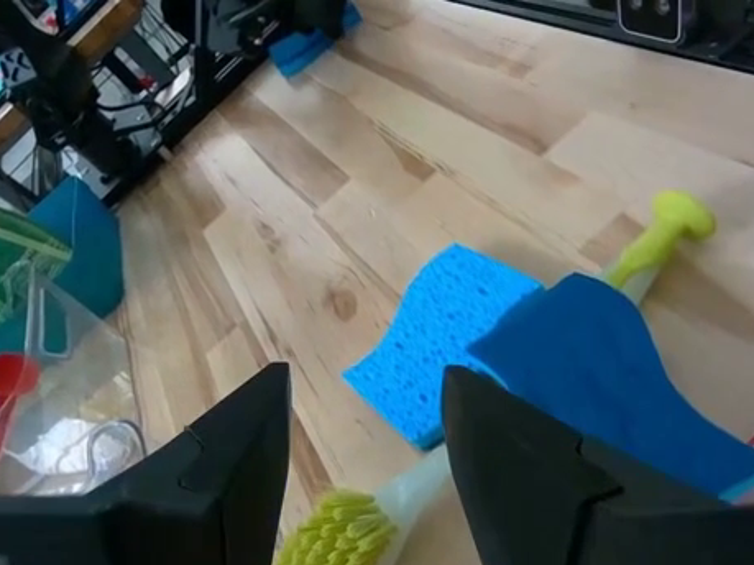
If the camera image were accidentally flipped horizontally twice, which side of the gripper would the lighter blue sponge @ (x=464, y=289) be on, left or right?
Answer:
right
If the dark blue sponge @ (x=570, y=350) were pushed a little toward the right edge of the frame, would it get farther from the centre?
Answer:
yes
